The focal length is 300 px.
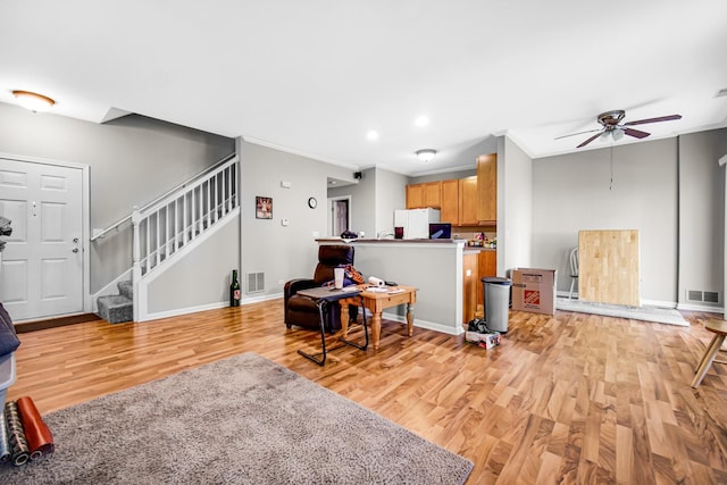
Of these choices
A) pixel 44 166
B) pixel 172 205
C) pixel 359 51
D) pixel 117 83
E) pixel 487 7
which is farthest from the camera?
pixel 172 205

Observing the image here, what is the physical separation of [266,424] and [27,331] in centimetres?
384

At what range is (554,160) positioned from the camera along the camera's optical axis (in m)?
5.92

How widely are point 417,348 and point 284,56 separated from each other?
121 inches

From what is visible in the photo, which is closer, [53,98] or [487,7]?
[487,7]

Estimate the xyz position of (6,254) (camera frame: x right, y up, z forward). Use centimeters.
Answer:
(-457, -16, 387)

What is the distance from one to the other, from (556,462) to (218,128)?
534cm

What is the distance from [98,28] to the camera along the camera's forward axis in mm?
2410

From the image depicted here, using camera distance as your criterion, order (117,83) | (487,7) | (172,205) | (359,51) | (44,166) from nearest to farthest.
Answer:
1. (487,7)
2. (359,51)
3. (117,83)
4. (44,166)
5. (172,205)

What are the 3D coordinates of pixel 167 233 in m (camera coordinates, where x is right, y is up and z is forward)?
(-2.88, 0.13, 4.44)

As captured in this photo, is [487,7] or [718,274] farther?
[718,274]

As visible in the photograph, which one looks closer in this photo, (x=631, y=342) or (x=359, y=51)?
(x=359, y=51)

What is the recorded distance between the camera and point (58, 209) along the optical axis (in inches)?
166

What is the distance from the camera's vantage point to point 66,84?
332 centimetres

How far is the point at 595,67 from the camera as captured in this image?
289cm

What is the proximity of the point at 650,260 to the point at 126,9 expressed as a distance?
7.46m

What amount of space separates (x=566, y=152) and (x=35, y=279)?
8.71 m

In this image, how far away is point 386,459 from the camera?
1.51m

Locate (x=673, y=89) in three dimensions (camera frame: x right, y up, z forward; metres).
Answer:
(3.38, 1.67, 3.30)

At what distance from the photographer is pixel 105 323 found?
392cm

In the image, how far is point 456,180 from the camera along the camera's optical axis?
6.79 metres

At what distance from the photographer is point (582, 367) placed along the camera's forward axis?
2654mm

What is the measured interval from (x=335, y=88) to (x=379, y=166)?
146 inches
